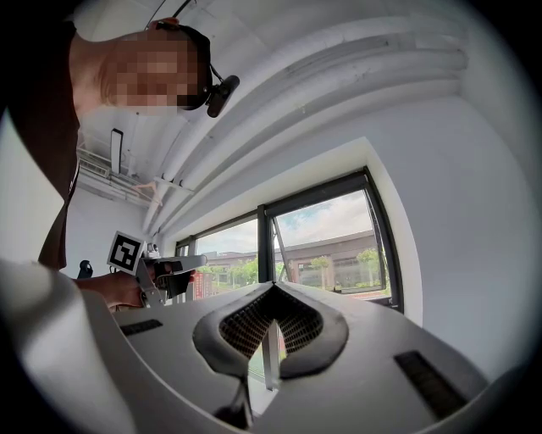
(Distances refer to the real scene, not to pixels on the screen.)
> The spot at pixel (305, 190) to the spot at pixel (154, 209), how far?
Looks like 201.3 cm.
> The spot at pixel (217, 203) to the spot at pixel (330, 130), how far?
Looks like 103.7 cm.
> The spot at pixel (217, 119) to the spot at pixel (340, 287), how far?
Looks like 141.1 cm.
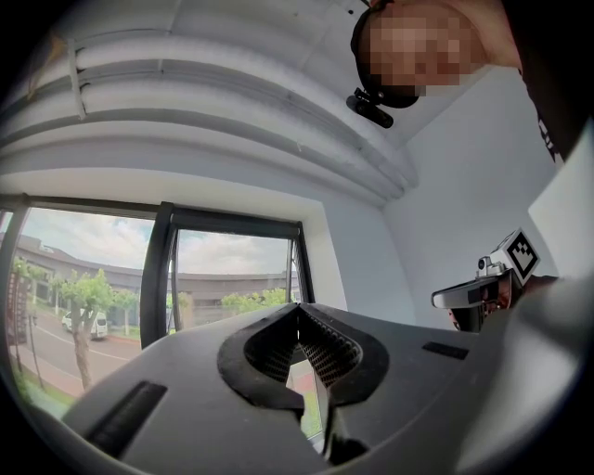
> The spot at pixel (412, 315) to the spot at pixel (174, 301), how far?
Looks like 183.3 cm.
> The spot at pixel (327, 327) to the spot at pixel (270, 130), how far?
Looks like 75.8 cm.
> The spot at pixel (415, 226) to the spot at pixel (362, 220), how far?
Looks like 66.2 cm.
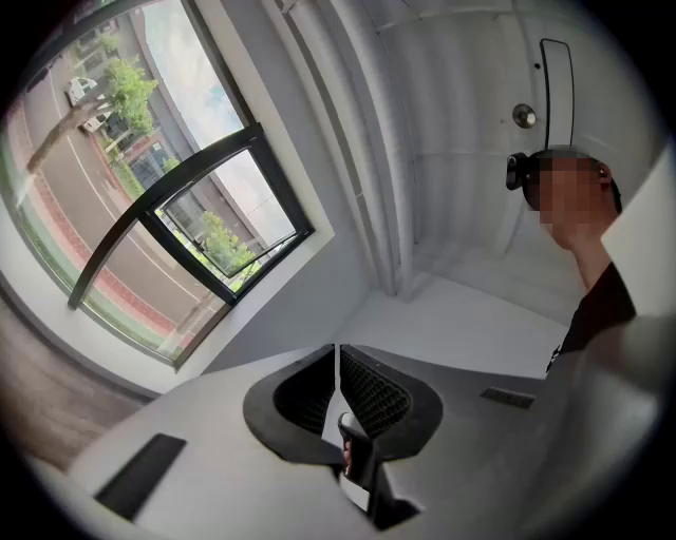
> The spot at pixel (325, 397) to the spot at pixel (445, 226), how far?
Looks like 257.2 cm.
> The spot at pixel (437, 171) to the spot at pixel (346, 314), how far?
Looks like 200.4 cm.
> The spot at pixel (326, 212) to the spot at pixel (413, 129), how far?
Looks like 152.2 cm.
